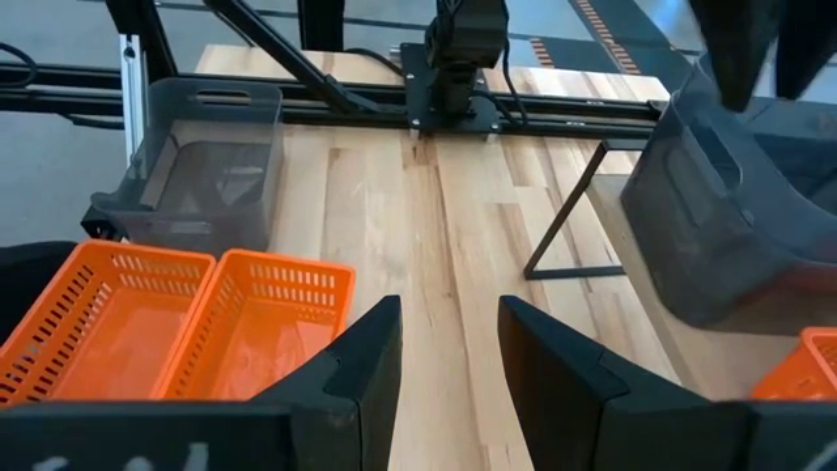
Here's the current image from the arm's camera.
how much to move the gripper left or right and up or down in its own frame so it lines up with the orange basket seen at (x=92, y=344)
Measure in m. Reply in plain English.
The alignment correction needed for the orange basket seen at (x=92, y=344) in the gripper frame is 0.281 metres to the left and 0.152 metres down.
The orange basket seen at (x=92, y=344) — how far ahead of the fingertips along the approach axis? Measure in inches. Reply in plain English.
Depth-wise, along the approach, the orange basket seen at (x=92, y=344) lies in front of the fingers by 7.9 inches.
